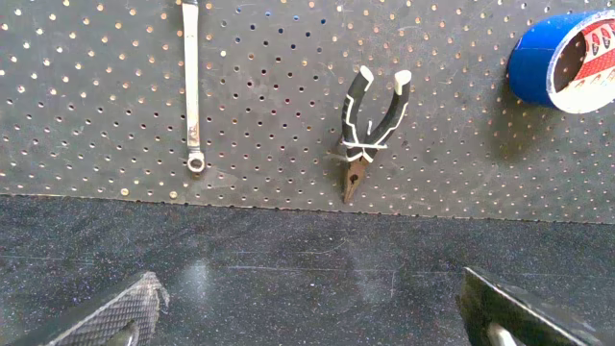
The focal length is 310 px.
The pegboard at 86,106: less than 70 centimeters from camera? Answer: yes
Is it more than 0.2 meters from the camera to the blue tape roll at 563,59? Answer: yes
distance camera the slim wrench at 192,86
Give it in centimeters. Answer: About 29.6 centimeters.
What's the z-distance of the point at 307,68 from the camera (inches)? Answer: Around 11.9 inches.
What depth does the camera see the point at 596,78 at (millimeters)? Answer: Estimated at 289 millimeters.
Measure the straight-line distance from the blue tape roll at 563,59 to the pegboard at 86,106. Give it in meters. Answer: Estimated: 0.462 meters.
